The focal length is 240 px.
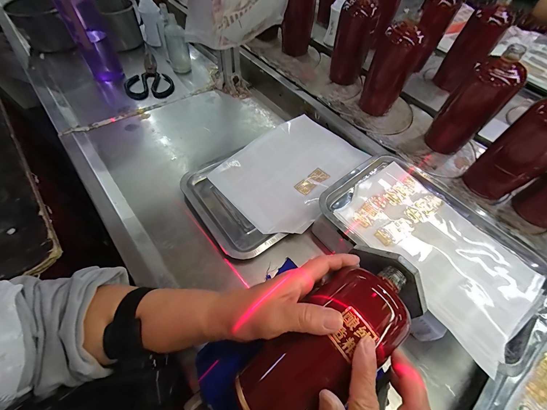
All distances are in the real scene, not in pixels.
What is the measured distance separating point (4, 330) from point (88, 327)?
6.1 cm

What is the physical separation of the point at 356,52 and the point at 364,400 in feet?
2.087

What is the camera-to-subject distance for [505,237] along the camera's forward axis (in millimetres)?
369

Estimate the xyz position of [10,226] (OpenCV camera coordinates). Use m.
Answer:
(-0.382, 0.032, 0.350)

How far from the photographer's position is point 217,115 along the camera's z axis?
0.568 m

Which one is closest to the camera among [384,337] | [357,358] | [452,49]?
[357,358]

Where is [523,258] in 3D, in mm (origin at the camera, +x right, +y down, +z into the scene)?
(359, 77, 347)

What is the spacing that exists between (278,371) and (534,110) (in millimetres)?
497

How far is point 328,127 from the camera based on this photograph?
0.536 m

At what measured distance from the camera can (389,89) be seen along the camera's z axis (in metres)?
0.516

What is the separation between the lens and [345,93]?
23.58 inches

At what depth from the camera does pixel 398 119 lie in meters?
0.562

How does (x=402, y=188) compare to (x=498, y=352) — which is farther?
(x=402, y=188)

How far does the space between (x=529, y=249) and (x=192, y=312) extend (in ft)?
1.561

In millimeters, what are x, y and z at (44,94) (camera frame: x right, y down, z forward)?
(-745, -360, 786)

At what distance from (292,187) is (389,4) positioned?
23.55 inches

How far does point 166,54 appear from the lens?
0.649 metres

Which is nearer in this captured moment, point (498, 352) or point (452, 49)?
point (498, 352)

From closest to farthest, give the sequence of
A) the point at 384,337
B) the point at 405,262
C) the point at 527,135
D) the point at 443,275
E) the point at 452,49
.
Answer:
1. the point at 384,337
2. the point at 405,262
3. the point at 443,275
4. the point at 527,135
5. the point at 452,49

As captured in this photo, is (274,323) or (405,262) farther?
(405,262)

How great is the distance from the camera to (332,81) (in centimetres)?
62.4

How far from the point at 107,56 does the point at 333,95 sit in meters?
0.660

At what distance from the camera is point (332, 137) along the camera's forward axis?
516mm
